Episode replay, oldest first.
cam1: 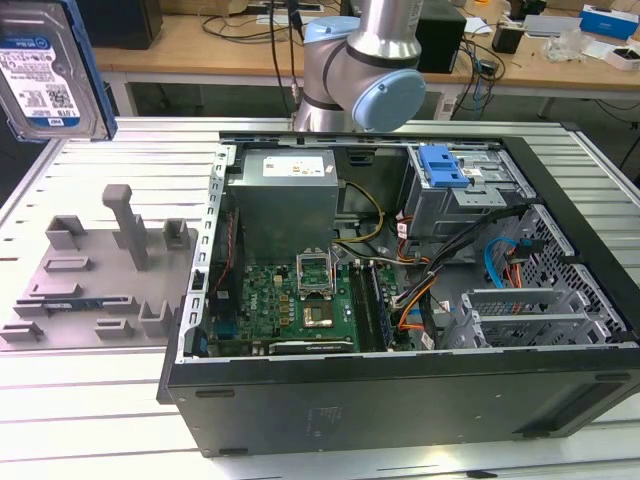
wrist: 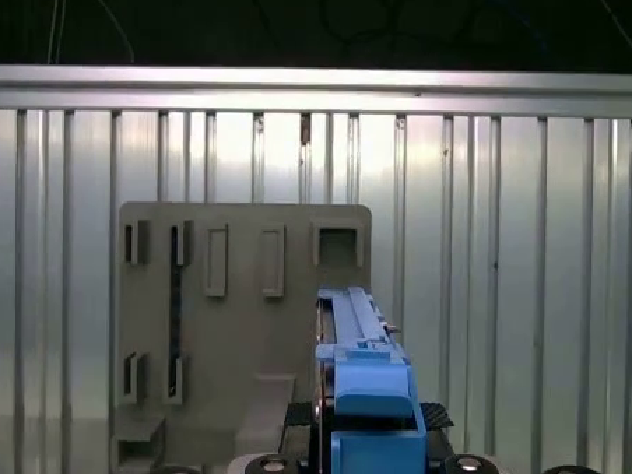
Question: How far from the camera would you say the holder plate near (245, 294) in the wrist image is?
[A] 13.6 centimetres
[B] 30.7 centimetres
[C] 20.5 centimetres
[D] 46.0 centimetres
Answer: D

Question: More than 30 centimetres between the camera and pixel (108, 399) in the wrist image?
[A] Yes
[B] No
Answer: A

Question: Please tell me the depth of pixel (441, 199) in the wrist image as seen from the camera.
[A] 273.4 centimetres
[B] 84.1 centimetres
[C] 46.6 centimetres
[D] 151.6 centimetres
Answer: C

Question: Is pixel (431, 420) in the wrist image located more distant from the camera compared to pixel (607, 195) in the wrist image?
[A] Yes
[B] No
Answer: B

